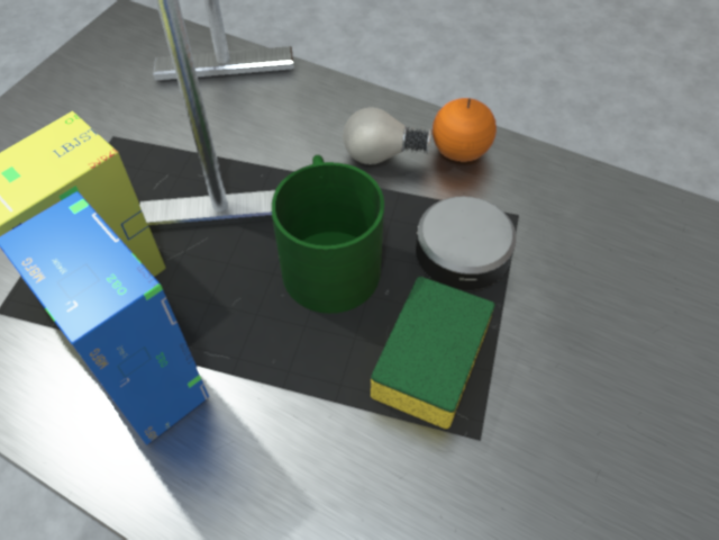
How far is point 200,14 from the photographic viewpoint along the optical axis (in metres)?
2.17

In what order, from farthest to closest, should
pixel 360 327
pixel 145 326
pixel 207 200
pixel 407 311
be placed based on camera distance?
1. pixel 207 200
2. pixel 360 327
3. pixel 407 311
4. pixel 145 326

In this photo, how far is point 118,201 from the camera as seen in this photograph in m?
0.51

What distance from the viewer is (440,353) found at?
0.51 metres

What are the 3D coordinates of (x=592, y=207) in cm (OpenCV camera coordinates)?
(22.2, -6.0, 64.7)

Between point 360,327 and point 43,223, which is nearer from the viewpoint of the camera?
point 43,223

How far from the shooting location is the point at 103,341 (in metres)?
0.39

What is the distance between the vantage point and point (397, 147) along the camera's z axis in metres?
0.65

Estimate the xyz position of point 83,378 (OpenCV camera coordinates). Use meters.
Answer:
(-0.230, 0.091, 0.540)

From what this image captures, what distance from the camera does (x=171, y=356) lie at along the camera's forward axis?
452 mm

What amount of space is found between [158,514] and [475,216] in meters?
0.36

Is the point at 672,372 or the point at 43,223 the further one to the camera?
the point at 672,372

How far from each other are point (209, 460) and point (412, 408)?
6.34 inches

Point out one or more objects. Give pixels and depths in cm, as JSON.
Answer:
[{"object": "sponge", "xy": [431, 351], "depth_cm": 51.3}, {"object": "can", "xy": [465, 243], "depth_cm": 57.5}, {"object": "bulb", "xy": [380, 136], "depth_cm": 63.8}, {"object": "box", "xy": [109, 313], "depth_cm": 38.2}]

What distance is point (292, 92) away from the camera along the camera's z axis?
74.1cm

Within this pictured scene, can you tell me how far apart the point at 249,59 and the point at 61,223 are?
1.314ft

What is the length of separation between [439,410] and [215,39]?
0.48m

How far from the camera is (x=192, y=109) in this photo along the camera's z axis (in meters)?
0.52
